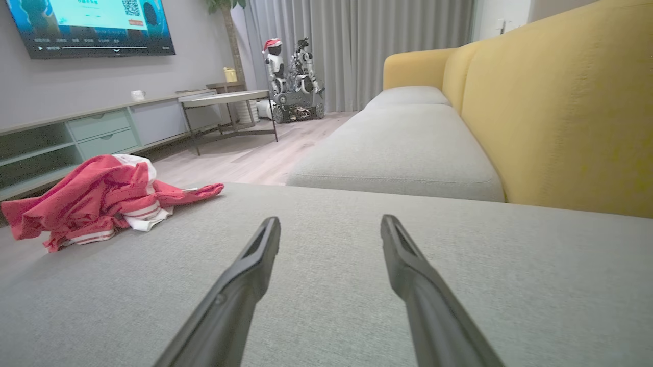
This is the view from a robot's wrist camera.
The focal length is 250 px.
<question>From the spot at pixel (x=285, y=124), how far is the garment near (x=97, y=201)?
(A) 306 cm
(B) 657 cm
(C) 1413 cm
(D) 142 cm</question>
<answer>(A)</answer>
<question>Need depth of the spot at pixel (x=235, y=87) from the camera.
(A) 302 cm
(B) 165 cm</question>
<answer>(A)</answer>
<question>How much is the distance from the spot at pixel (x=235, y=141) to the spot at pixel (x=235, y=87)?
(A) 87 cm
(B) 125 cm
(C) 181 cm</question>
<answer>(A)</answer>
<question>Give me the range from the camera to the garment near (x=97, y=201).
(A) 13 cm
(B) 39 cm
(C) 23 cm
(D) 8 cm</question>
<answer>(B)</answer>
